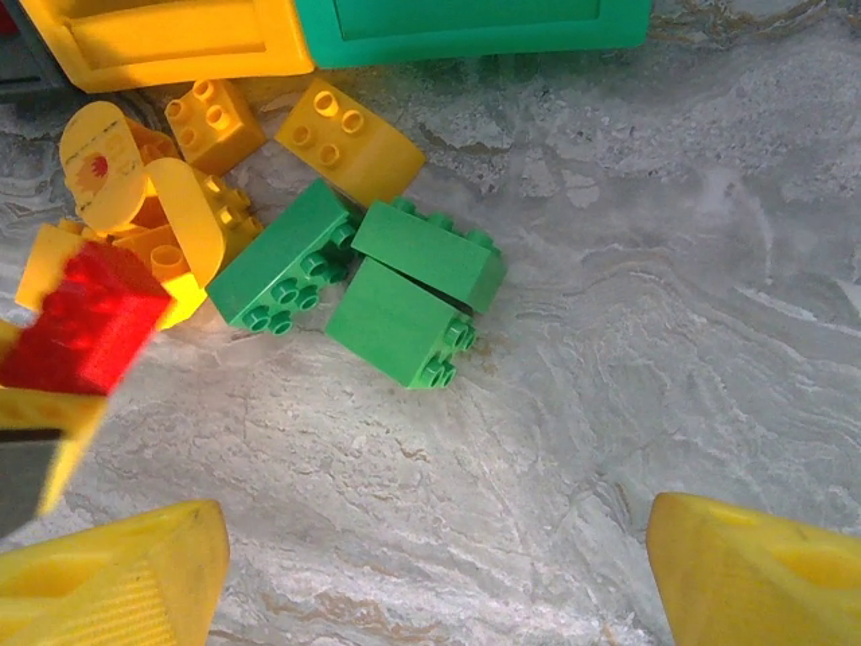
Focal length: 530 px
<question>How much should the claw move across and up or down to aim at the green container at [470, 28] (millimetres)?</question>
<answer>12 mm right; 87 mm up</answer>
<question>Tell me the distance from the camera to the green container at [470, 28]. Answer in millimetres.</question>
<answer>178 mm</answer>
